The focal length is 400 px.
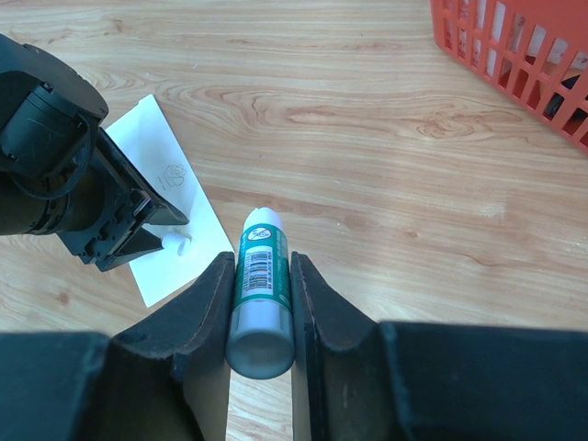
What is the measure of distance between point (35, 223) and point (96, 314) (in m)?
0.188

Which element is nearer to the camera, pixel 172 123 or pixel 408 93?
pixel 408 93

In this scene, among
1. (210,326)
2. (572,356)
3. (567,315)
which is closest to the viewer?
(572,356)

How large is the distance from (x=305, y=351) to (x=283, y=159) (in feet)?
1.061

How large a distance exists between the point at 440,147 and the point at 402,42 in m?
0.115

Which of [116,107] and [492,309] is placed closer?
[492,309]

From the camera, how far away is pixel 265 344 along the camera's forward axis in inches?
4.05

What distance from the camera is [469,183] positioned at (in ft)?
1.140

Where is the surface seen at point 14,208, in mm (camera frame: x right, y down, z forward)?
(-171, -8, 226)

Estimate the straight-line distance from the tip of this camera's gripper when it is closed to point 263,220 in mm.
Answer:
22

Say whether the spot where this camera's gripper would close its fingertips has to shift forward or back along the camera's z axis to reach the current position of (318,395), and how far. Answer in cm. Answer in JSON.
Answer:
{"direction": "back", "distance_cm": 8.1}

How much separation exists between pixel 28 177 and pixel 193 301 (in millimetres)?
186

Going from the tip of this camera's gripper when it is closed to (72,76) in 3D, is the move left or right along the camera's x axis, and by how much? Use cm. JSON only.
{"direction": "left", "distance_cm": 10.9}

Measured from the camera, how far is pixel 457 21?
313mm

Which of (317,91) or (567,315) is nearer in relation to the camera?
(567,315)

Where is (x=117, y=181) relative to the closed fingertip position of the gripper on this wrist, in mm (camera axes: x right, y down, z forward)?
(-121, -48, 151)

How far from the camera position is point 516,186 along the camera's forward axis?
33.8 cm

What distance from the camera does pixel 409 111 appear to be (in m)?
0.374

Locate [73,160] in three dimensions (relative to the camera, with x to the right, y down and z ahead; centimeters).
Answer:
(-13.9, -3.8, 23.7)

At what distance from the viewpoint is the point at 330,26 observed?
1.365 feet

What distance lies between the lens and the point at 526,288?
0.320 meters

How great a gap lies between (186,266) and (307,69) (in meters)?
0.238

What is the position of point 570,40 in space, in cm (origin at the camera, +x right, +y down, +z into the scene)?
(16.0, -10.5, 24.1)

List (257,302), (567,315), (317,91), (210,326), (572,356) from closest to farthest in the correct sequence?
(572,356) < (210,326) < (257,302) < (567,315) < (317,91)

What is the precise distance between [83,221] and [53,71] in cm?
12.6

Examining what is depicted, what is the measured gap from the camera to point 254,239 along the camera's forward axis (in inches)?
5.79

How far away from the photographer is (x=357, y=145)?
37.9 cm
